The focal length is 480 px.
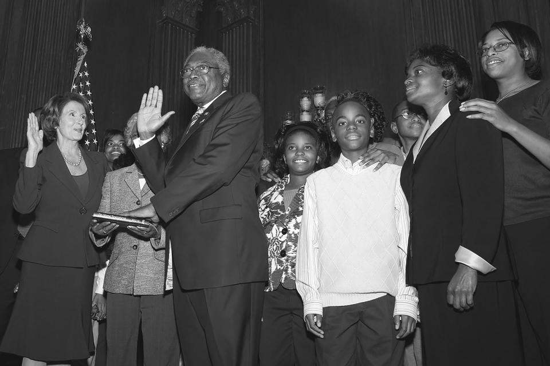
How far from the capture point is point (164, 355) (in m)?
2.53

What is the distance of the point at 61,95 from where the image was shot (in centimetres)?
291

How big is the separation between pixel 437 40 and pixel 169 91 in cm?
284

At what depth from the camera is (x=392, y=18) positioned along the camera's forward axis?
434 cm

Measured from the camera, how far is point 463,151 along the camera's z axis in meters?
1.79

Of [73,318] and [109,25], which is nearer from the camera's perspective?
[73,318]

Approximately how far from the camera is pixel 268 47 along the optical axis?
5.40 m

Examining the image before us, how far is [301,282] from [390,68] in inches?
107

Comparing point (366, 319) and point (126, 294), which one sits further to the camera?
point (126, 294)

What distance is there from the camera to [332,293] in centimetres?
210

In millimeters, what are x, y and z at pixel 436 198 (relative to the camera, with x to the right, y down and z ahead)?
(615, 60, 1841)

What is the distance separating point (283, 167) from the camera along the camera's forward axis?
3.25m

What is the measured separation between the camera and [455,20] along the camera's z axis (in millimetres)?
3859

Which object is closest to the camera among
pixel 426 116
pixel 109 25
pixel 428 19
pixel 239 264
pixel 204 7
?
pixel 239 264

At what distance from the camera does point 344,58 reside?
467cm

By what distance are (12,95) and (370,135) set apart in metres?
3.59

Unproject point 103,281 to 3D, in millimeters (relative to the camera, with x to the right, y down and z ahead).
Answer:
(-974, 560, 2760)

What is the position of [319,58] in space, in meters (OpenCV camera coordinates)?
(0.45, -1.26, 4.88)

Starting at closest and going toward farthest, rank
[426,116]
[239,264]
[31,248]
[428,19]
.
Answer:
[239,264], [31,248], [426,116], [428,19]

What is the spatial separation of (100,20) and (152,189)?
325 centimetres

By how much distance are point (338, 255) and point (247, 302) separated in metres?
0.47

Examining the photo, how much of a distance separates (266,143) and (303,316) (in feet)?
9.15

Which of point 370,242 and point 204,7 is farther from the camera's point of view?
point 204,7
